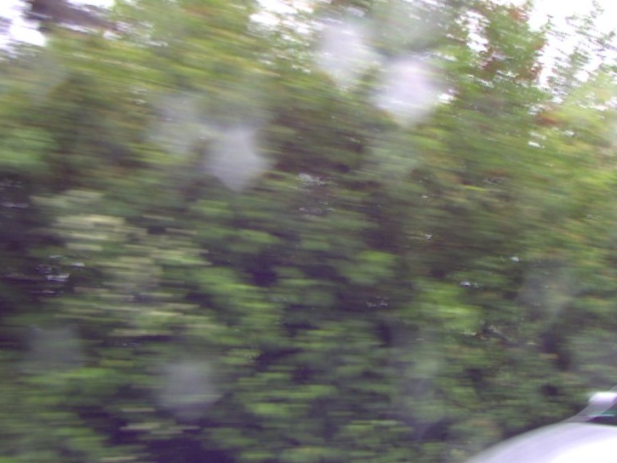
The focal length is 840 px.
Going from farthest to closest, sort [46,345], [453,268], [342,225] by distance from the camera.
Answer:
[453,268] > [342,225] > [46,345]

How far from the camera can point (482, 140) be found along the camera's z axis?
19.3 feet

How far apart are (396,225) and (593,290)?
1.82 meters

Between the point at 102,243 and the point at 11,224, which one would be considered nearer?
the point at 102,243

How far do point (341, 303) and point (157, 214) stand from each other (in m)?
1.26

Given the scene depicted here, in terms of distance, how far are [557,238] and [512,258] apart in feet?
1.17

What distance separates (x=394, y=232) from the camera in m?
5.03

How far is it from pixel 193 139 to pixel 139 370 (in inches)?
47.2

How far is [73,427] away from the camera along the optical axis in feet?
13.4

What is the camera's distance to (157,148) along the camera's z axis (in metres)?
4.80

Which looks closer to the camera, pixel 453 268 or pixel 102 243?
pixel 102 243

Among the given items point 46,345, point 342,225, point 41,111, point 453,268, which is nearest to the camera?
point 46,345

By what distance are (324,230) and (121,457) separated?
1.65m

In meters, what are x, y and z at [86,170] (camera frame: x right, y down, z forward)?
(-1.15, -0.30, 4.38)

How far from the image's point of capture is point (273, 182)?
467cm

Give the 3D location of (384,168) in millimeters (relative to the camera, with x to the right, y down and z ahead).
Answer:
(419, -333, 4766)

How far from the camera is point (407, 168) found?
4.75 metres

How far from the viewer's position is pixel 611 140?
24.8 feet

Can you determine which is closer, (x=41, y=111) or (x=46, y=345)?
(x=46, y=345)

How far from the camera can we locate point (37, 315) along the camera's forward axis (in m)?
4.36

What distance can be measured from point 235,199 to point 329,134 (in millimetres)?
847

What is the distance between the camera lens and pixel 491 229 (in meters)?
5.76

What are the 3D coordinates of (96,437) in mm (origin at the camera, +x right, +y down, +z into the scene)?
(-1078, 1000, 4143)
